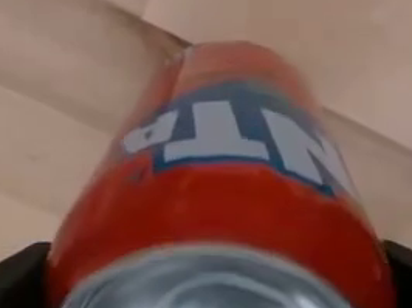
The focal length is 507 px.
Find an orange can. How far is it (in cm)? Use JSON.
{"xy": [219, 248], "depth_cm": 7.6}
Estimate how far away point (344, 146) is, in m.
0.184
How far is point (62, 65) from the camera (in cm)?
18.7
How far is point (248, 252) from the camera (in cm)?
7.6
